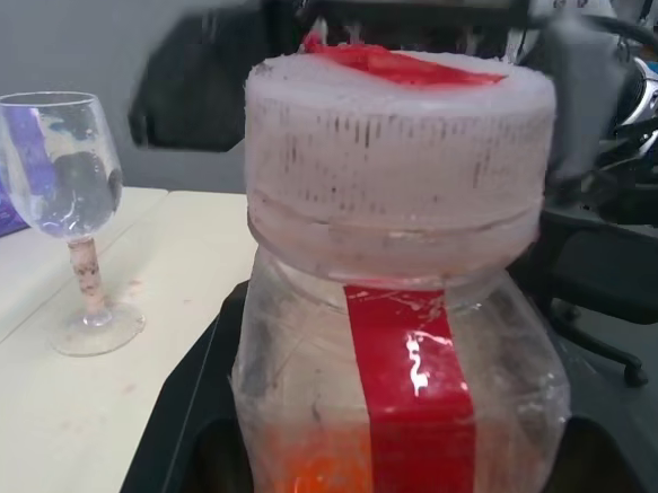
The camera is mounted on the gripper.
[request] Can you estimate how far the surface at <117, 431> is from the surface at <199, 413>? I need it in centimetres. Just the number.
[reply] 25.5
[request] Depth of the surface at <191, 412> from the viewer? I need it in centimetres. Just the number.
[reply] 6.1
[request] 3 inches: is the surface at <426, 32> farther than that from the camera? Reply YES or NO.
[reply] YES
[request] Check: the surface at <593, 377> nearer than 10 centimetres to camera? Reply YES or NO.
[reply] YES
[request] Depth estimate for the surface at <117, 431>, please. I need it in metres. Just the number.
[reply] 0.272
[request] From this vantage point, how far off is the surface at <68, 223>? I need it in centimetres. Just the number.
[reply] 30.4
